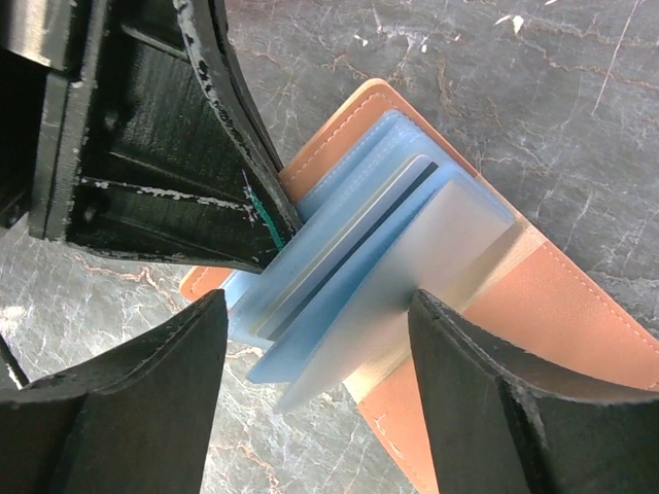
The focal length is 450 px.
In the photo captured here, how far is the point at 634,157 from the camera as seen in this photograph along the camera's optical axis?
0.179 metres

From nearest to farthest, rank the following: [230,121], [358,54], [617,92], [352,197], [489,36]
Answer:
[230,121] → [352,197] → [617,92] → [489,36] → [358,54]

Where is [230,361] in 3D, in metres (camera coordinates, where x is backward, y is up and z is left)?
(-0.230, -0.060, 0.052)

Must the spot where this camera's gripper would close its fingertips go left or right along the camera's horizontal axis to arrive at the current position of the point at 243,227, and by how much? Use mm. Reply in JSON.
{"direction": "left", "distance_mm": 23}

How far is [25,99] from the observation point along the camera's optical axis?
0.099 m

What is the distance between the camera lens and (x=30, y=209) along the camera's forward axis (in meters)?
0.113

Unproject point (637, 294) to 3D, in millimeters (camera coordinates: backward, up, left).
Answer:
(-173, -19, -119)

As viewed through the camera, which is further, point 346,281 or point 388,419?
point 388,419

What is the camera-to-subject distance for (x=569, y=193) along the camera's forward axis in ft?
0.609

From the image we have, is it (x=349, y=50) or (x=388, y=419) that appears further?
(x=349, y=50)

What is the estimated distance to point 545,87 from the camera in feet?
0.640

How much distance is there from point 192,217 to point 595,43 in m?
0.182

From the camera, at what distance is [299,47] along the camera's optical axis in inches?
9.52

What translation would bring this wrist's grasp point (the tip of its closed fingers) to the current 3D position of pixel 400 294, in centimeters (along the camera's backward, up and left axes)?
(0.1, 0.1, -2.7)

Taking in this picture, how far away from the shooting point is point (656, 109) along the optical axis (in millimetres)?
179

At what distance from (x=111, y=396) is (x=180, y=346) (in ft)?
0.102

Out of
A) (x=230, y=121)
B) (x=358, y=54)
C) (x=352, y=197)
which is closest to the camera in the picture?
(x=230, y=121)

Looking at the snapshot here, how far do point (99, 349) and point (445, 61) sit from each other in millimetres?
249

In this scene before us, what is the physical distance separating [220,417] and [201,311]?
5.15 inches

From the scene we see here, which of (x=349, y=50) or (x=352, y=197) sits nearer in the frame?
(x=352, y=197)

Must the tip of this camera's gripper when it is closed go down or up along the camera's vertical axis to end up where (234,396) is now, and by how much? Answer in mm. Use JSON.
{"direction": "down", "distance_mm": 60}

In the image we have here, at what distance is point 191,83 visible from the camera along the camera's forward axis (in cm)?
11.3

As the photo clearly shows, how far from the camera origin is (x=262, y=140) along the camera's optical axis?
13.3 centimetres

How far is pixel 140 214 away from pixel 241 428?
13.7cm

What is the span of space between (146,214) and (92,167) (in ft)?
0.074

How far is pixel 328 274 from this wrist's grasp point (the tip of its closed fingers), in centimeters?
1.1

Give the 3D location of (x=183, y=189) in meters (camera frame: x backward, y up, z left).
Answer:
(-0.125, 0.016, 0.041)
